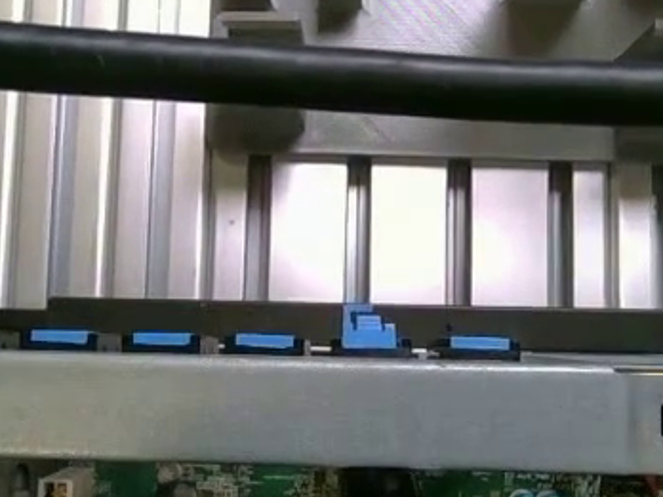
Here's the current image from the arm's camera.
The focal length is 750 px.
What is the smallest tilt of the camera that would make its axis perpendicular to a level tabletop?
7°

